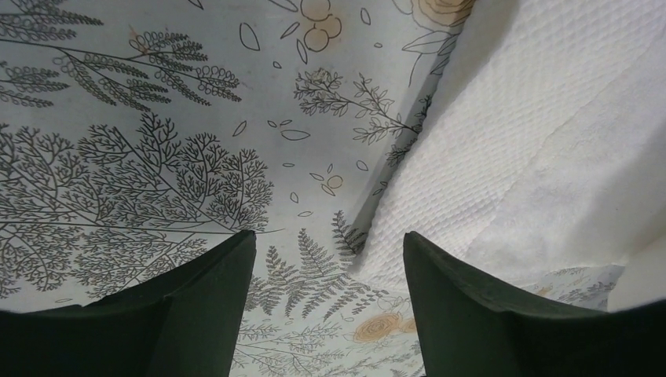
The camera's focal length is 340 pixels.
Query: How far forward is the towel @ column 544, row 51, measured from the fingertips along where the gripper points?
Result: 33 mm.
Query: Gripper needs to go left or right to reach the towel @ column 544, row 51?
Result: Right.
